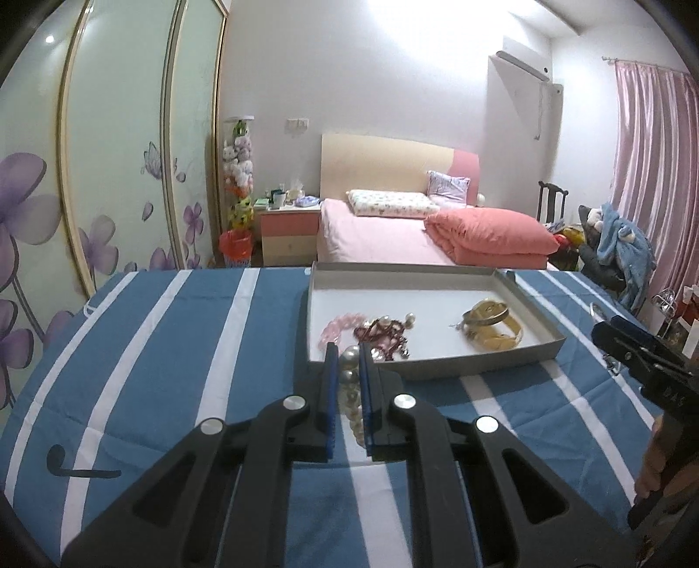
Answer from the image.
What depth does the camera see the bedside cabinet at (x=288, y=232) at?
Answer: 193 centimetres
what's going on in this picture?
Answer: a robot gripper is over a blue and white striped cloth with a shallow tray of jewelry on it, in a bedroom with a bed, a flowery wardrobe and a cluttered chair.
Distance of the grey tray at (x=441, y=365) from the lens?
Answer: 24 centimetres
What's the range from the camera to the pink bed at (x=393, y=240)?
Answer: 146 centimetres
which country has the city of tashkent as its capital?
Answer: uzbekistan
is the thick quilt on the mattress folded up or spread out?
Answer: it's folded up.
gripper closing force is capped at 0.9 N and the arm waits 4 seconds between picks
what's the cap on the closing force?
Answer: 0.9 N
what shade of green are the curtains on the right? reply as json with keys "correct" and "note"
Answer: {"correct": false, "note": "the curtains aren't green, they're pink"}
